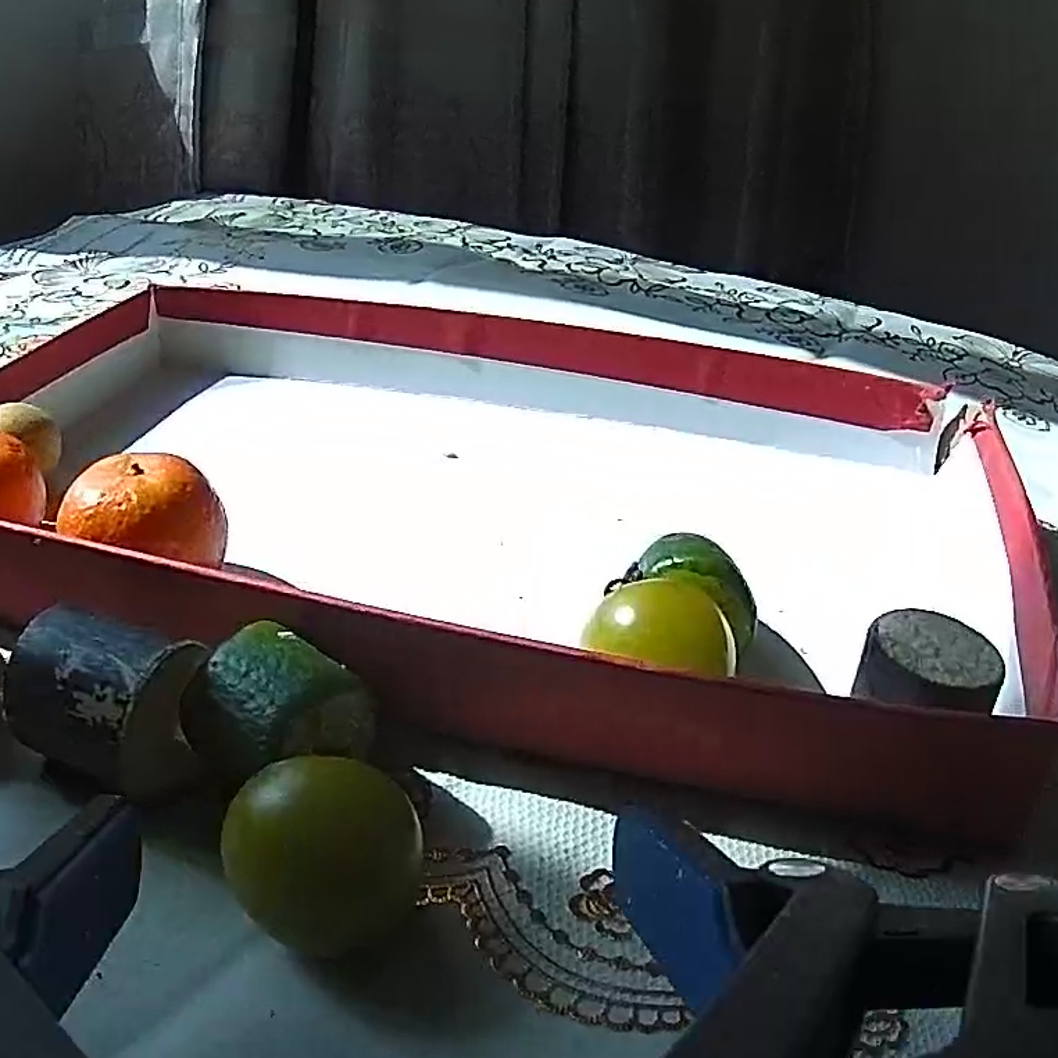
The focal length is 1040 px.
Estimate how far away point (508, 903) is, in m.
0.19
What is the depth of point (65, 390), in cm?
35.9
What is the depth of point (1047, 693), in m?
0.19
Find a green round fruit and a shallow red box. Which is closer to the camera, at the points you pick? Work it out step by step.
Green round fruit: pixel (321, 854), depth ≈ 16.5 cm
Shallow red box: pixel (861, 760), depth ≈ 18.9 cm
Depths: 16.5 < 18.9
Closer to the camera: green round fruit
